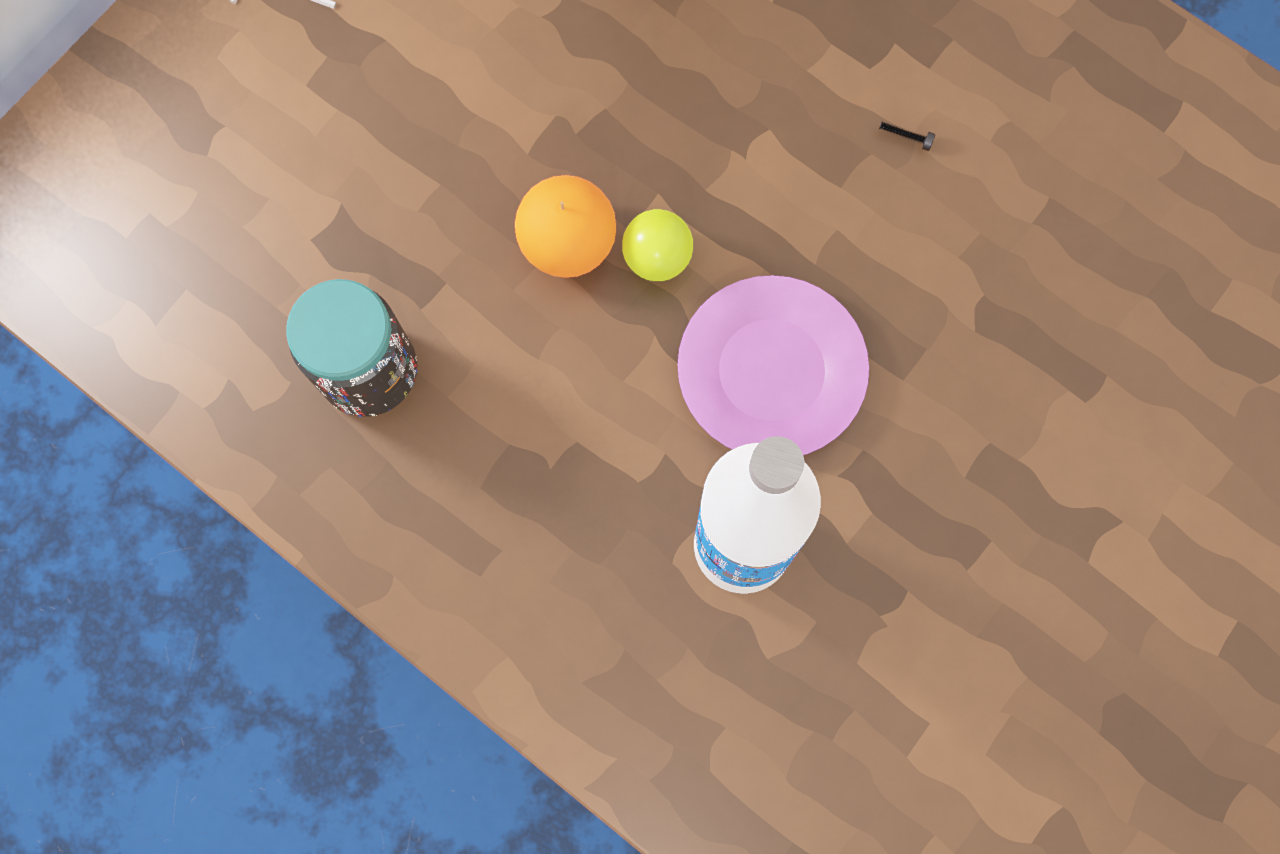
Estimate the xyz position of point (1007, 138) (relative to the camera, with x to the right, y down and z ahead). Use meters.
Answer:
(0.307, -0.241, 1.130)

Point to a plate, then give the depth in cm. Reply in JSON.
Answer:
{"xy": [773, 364], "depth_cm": 108.1}

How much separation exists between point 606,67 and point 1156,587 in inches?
24.20

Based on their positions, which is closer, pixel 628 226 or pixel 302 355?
pixel 302 355

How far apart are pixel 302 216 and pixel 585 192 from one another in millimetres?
248

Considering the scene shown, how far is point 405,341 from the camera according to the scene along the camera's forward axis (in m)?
1.033

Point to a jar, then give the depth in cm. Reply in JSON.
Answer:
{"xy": [351, 347], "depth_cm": 97.4}

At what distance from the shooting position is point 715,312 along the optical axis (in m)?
1.083

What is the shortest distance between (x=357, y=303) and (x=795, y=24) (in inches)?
18.06

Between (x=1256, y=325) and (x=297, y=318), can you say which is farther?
(x=1256, y=325)

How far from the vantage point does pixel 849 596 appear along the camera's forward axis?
3.414ft

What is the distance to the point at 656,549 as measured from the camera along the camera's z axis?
1.051 m

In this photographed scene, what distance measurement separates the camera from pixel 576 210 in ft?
3.413

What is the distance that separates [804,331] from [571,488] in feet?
0.741

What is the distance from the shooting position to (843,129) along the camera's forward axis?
113.4cm

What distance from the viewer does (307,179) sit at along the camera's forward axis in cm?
112.7

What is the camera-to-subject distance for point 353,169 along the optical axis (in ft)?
3.705

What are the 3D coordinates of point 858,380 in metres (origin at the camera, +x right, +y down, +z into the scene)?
(0.173, -0.037, 1.067)

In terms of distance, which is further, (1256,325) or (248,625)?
(248,625)
